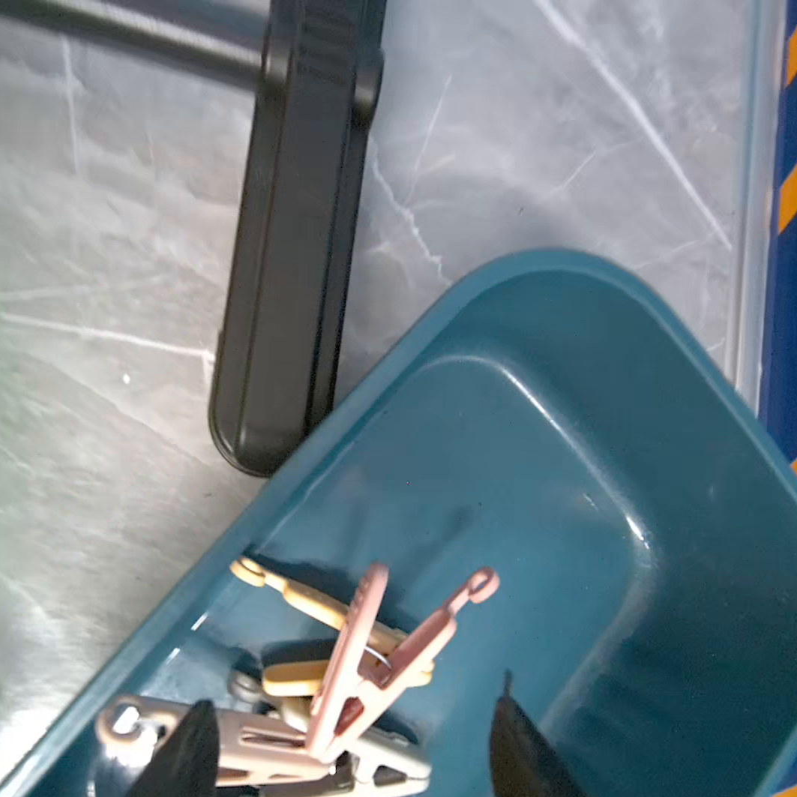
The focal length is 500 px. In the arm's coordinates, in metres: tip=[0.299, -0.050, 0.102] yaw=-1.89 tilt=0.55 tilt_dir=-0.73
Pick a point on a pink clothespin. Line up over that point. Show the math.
Pink clothespin: at (363, 685)
Spot straight below the gripper: (305, 609)
Offset right in the picture ≈ 0.017 m
Offset up in the picture ≈ -0.020 m
Picture right, in the arm's axes = (cos(yaw), sin(yaw)) = (cos(-1.89), sin(-1.89)) = (-0.314, -0.949)
Picture up, in the arm's axes = (-sin(yaw), cos(yaw)) = (0.949, -0.314)
Move = offset right * picture right + offset up * picture up = 0.017 * (-0.314, -0.949) + (-0.020) * (0.949, -0.314) = (-0.024, -0.010) m
Goal = tip + move = (0.299, -0.050) + (-0.024, -0.010) = (0.275, -0.060) m
Length of the move = sqrt((-0.024)^2 + (-0.010)^2) = 0.026 m
Lined up before the move (within 0.02 m)? 0.026 >= 0.02, so no
